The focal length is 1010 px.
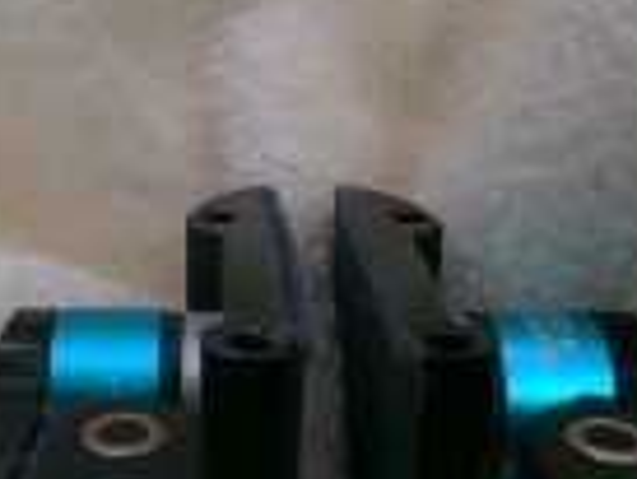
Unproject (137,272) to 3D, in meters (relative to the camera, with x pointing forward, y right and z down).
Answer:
(0.125, -0.023, 0.004)

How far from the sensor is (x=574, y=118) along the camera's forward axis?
10.1cm

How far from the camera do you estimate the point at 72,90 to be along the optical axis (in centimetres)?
13.7

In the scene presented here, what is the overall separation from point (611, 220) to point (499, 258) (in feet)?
0.040

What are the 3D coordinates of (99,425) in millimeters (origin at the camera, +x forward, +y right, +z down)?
(72, -16, 14)

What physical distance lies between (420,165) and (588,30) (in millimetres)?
32

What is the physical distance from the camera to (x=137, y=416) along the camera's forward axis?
2.90 inches

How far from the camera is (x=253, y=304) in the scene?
87mm

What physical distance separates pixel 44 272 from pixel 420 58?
67 mm

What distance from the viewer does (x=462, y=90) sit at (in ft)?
0.459

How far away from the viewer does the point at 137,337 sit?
8.4 cm

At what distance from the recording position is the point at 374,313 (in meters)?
0.090

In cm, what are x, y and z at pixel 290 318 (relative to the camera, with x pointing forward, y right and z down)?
(8.7, -0.3, 0.7)

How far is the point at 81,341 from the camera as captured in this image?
0.084 meters

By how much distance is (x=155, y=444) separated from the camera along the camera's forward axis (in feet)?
0.232

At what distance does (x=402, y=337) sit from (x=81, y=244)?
5.8 cm

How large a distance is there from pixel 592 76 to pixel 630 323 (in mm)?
25
